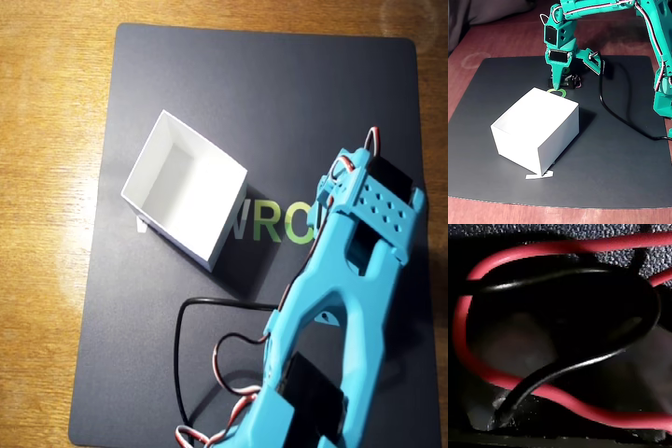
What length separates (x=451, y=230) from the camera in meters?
0.088

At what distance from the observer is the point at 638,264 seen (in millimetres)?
99

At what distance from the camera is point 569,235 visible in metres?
0.094

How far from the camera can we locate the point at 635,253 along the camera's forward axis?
9.7cm

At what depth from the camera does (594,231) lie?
0.309ft

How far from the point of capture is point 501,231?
0.297 ft
